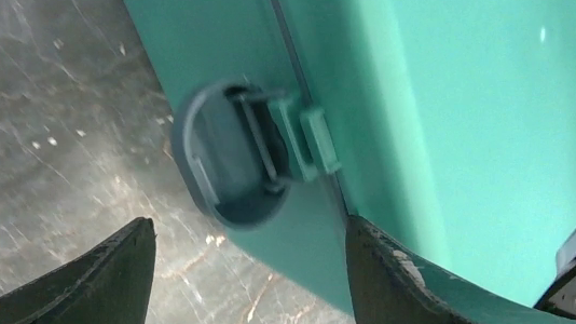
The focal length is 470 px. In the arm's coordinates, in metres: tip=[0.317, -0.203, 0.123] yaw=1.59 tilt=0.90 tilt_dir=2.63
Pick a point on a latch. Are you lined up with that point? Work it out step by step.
Latch: pixel (297, 137)
Spot straight below the gripper: (244, 223)
Gap right in the image ≈ 0.007 m
Gap up in the image ≈ 0.028 m
Image right, in the arm's axes = (cos(yaw), sin(yaw)) = (cos(1.59), sin(1.59)) = (-0.019, 1.000)
Image up, in the arm's axes = (-sin(yaw), cos(yaw)) = (-1.000, -0.019)
Move = gap right * image right + gap up * image up = 0.007 * (-0.019, 1.000) + 0.028 * (-1.000, -0.019) = (-0.028, 0.006) m
New position = tip + move = (0.317, -0.203) + (-0.028, 0.006) = (0.289, -0.197) m
Length of the move = sqrt((-0.028)^2 + 0.006^2) = 0.029 m
Lined up (within 0.02 m)? 0.029 >= 0.02, so no
